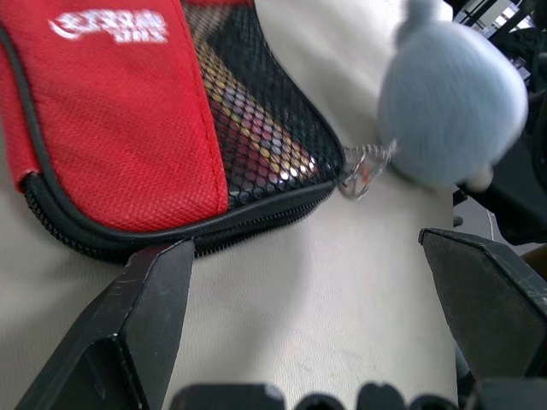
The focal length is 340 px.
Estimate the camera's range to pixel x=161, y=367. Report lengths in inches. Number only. 2.9
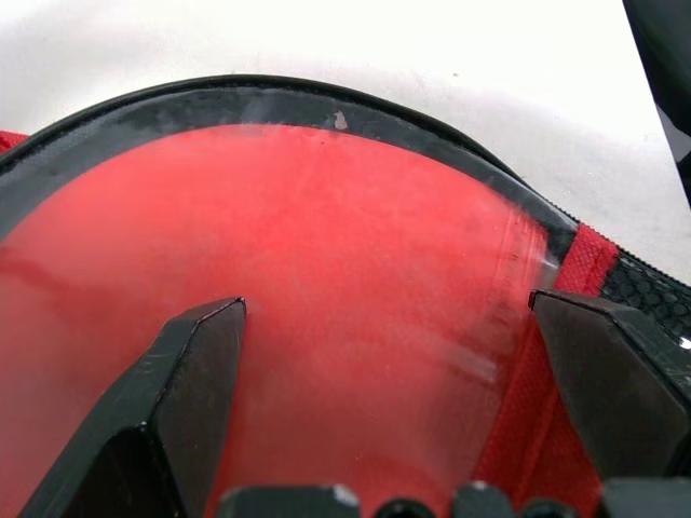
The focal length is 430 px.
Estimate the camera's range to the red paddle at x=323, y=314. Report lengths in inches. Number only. 4.3
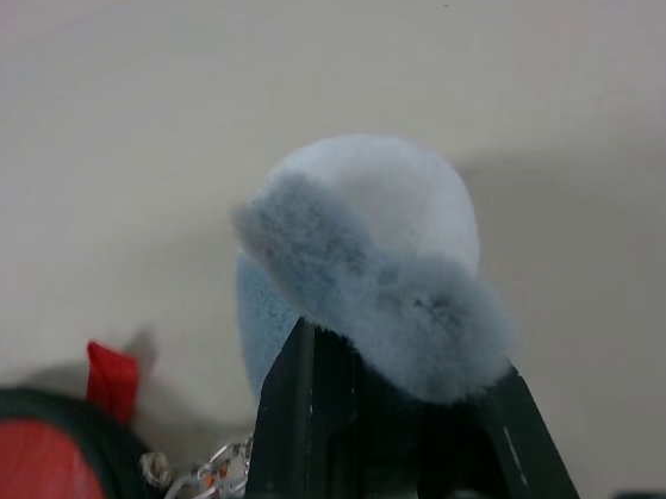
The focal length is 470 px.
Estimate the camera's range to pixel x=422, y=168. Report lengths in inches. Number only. 3.9
